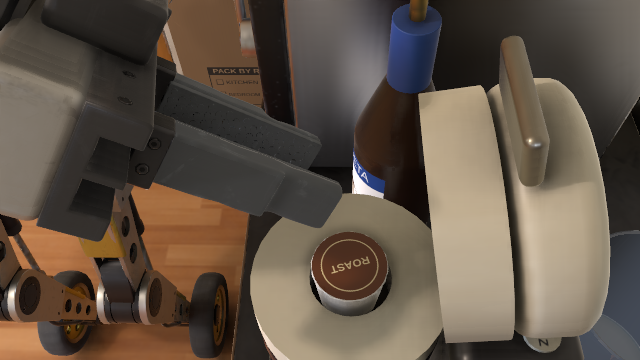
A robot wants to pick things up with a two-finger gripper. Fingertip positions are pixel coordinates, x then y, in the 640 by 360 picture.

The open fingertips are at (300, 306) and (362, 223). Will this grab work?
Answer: Yes

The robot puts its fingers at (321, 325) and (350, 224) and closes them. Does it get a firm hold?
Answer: Yes

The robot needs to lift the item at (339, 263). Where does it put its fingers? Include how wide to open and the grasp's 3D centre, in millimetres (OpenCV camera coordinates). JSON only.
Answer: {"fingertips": [[331, 216], [374, 339]], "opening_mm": 84, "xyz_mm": [19, 56, 337]}

